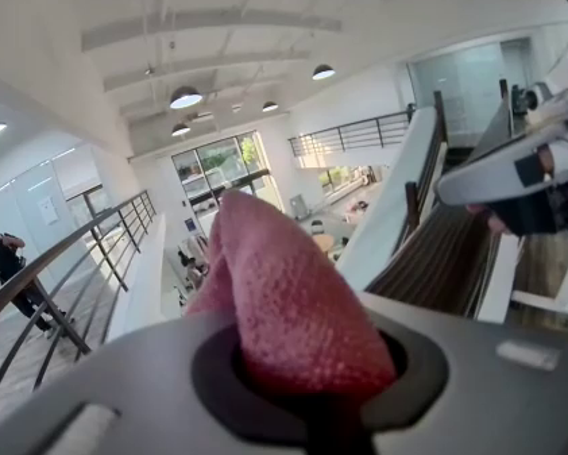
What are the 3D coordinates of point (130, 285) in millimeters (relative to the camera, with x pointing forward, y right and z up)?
(2185, -1833, -749)

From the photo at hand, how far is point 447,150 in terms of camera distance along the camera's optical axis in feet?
10.554

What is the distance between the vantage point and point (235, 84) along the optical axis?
5.280 metres

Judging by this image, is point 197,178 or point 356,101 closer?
point 356,101

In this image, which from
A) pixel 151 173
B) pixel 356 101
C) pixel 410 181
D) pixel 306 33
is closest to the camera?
pixel 410 181

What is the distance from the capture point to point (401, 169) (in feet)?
8.894

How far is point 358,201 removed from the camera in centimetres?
774.4

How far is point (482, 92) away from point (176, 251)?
33.909ft

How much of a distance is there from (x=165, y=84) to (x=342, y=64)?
4624mm

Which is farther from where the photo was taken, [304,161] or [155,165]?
[304,161]

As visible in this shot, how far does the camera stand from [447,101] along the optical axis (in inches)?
149.04

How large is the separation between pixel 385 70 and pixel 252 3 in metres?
3.383

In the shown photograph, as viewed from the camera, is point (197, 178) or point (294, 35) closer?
point (294, 35)

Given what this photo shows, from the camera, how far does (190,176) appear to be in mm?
6737

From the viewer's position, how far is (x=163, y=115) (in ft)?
18.068

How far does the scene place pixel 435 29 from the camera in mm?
2068

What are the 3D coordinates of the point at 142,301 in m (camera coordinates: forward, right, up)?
(1.985, -1.514, -0.837)

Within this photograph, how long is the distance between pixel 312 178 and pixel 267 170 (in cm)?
208.1

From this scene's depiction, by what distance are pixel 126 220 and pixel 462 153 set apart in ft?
22.151

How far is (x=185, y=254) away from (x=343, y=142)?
6464 mm

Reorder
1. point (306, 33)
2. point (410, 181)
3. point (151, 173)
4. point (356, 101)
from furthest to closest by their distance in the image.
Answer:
point (151, 173) > point (356, 101) > point (306, 33) > point (410, 181)

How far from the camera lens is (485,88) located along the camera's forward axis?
2827 millimetres

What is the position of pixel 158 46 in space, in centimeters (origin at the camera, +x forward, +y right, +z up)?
(253.1, -243.8, 313.5)
